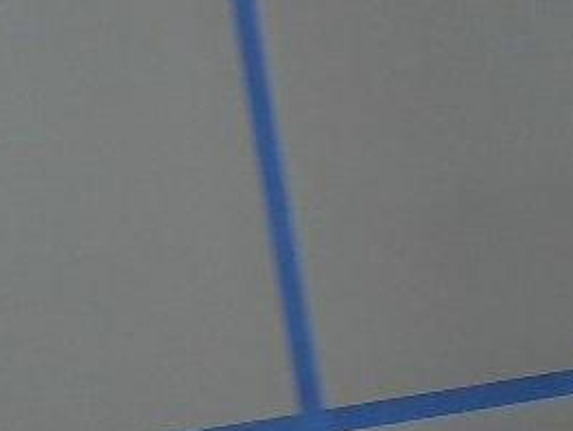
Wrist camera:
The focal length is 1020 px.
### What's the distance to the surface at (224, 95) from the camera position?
~0.440 m

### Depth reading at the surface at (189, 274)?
~0.427 m

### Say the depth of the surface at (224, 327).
~0.421 m

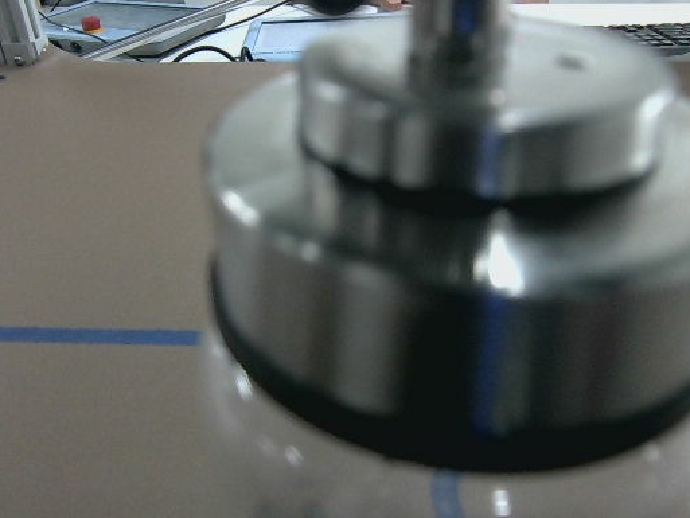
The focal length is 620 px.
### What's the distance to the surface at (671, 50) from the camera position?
~0.865 m

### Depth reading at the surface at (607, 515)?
~0.211 m

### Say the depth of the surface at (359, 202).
~0.297 m

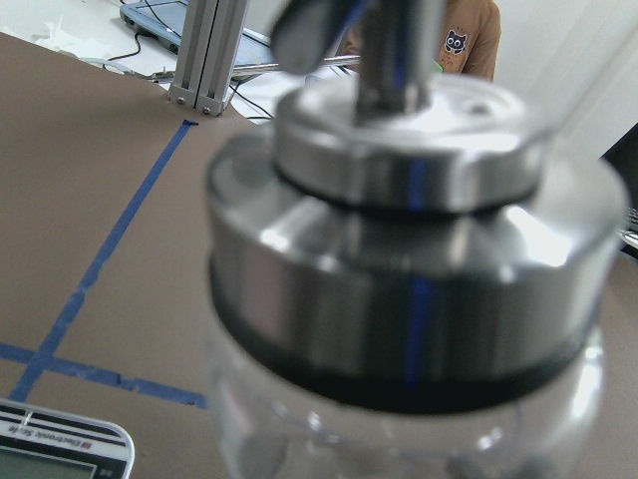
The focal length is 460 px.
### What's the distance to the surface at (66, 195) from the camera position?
~0.399 m

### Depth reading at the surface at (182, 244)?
~0.405 m

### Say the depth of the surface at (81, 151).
~0.447 m

